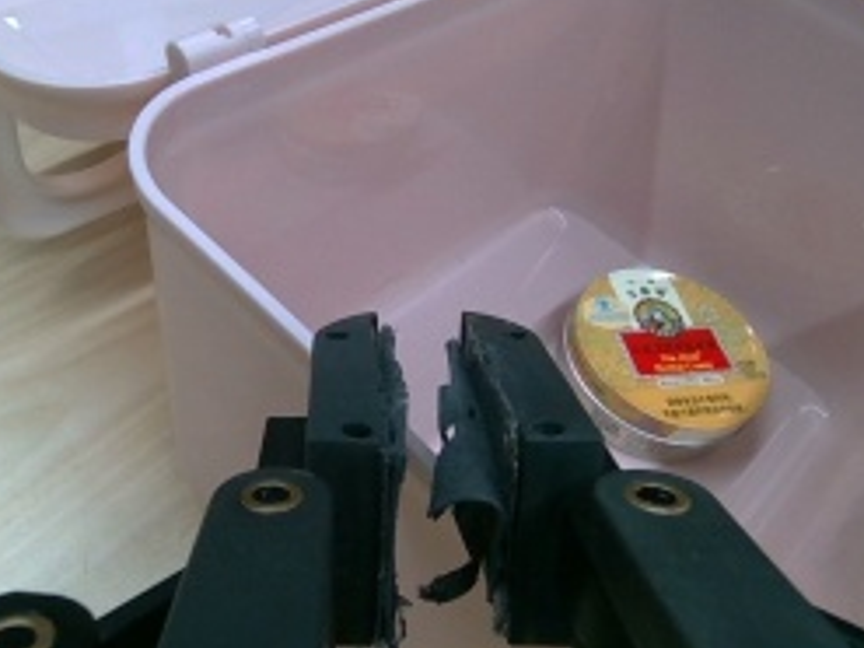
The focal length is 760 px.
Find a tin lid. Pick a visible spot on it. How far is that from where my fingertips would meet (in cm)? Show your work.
Where the fingertips would meet: pixel (421, 393), depth ≈ 11.4 cm
Tin lid: pixel (669, 359), depth ≈ 25.8 cm
Forward = object depth − fingertip depth = 25.8 − 11.4 = 14.4 cm
Right of the fingertips ≈ 9.7 cm
Down from the fingertips ≈ -0.2 cm
Total distance = √(forward² + right² + down²) = √(14.4² + 9.7² + (-0.2)²) = 17.4 cm
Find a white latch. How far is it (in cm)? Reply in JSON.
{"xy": [211, 47], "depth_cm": 15.6}
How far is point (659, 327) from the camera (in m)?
0.27
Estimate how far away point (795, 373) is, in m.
0.29
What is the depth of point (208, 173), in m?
0.17
